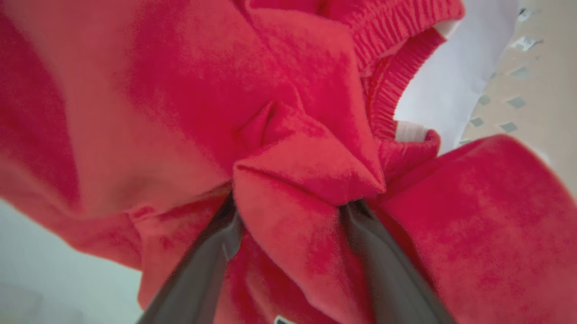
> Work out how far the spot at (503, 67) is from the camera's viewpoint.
9.9in
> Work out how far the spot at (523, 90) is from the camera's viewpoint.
10.4in
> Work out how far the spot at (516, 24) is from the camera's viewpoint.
9.1in
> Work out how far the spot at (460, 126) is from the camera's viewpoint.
10.6in
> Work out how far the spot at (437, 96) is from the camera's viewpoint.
9.3in
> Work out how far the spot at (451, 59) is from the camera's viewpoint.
8.8in
